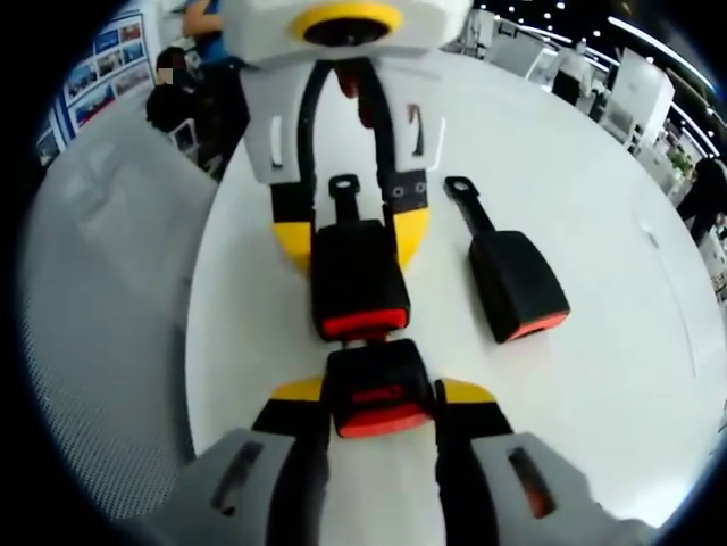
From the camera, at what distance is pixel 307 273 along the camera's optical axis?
167 mm

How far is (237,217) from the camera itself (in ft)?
0.663

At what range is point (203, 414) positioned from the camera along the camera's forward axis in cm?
11.4

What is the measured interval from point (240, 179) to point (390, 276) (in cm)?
23.3

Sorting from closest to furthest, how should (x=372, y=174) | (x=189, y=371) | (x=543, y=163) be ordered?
(x=189, y=371)
(x=372, y=174)
(x=543, y=163)

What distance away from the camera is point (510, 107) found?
0.384m

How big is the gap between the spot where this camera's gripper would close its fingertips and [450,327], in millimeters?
56

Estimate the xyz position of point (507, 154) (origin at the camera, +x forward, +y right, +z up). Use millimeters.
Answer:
(254, 177, 164)

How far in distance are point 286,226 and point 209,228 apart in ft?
0.470

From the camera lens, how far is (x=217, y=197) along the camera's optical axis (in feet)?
0.736

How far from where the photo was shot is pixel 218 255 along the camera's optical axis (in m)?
0.180

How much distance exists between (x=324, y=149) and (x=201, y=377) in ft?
0.869

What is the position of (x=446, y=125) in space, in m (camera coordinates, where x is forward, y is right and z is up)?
(0.290, 0.106, 0.221)

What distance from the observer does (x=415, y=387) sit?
10.3cm

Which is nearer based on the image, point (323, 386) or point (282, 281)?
point (323, 386)

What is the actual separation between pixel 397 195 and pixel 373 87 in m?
0.058

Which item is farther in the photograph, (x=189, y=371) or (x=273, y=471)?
(x=189, y=371)

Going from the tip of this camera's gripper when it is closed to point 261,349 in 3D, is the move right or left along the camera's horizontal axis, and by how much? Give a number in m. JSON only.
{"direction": "left", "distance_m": 0.077}

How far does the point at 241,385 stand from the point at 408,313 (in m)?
0.115

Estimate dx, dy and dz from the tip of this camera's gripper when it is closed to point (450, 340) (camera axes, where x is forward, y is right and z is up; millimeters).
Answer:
(14, 43, 23)

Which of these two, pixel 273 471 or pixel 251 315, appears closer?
pixel 273 471

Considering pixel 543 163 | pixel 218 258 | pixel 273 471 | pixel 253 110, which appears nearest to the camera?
pixel 273 471

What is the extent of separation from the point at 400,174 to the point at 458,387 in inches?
4.18

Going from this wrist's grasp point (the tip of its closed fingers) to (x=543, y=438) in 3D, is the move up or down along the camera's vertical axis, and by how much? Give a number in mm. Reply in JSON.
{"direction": "down", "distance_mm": 43}

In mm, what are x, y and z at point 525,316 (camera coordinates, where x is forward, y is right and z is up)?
(113, 83, -22)

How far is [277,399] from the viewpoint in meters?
0.080

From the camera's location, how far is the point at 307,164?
10.6cm
